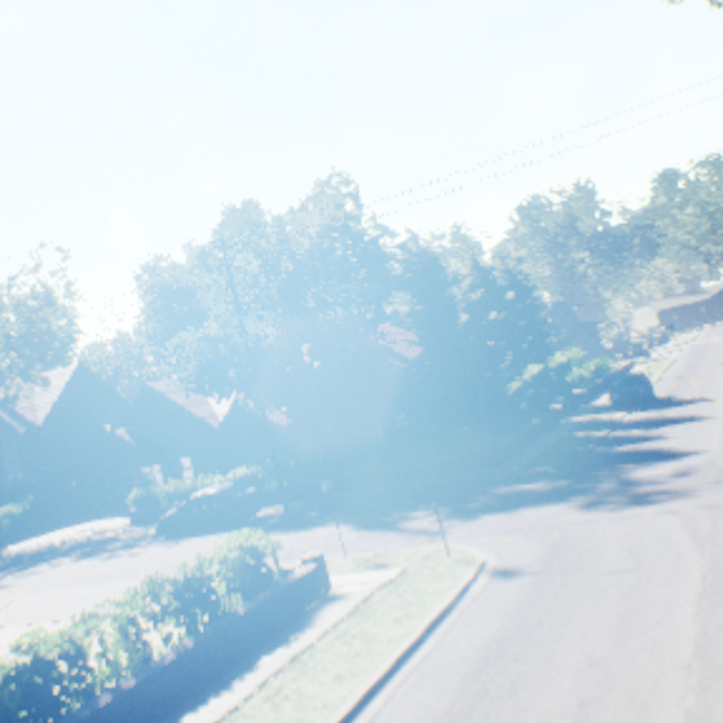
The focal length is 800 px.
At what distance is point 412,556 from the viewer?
2157 cm

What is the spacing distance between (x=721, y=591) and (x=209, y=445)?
40.0m

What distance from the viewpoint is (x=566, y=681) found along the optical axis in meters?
12.4

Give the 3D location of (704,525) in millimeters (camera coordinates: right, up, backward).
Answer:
(6940, -3269, -19072)

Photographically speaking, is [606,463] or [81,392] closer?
[606,463]

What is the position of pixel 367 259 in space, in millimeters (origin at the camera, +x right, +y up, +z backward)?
(70, 5045, -39286)

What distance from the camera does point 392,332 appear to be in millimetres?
50391

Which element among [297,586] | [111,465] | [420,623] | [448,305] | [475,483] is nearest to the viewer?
[420,623]

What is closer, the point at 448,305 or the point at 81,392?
the point at 448,305

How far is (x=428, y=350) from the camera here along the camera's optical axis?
125ft

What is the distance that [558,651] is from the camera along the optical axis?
44.6 feet

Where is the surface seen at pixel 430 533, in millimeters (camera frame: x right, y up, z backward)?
(1704, -4728, -24473)

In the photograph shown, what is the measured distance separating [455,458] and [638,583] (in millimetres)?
18895

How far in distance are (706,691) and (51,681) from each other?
9.71m

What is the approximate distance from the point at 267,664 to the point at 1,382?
40055 mm

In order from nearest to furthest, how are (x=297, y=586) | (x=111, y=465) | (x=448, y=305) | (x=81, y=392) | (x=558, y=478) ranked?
(x=297, y=586), (x=558, y=478), (x=448, y=305), (x=111, y=465), (x=81, y=392)

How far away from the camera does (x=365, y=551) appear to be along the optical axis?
78.6ft

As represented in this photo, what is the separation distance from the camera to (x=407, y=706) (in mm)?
12622

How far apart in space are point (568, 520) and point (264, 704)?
11.1 meters

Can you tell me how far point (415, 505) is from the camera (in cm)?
2979

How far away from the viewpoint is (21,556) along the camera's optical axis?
40.6 m

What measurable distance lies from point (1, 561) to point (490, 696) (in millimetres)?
35041

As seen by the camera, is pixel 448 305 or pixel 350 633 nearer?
pixel 350 633
